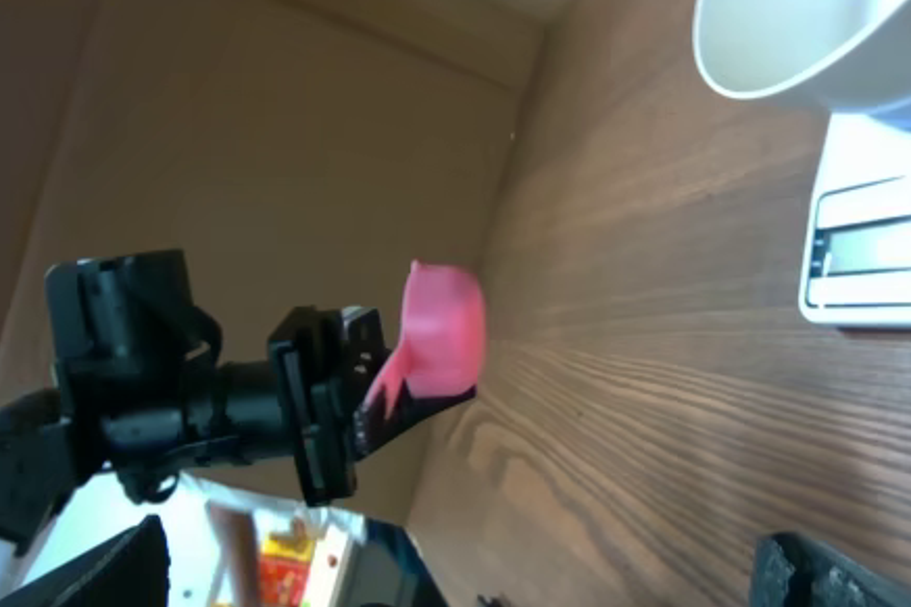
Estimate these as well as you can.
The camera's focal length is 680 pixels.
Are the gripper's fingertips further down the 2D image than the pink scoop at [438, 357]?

Yes.

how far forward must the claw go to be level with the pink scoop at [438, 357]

Looking down the gripper's axis, the fingertips are behind the pink scoop at [438, 357] by 0.229m.

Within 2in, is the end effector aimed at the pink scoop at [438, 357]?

no

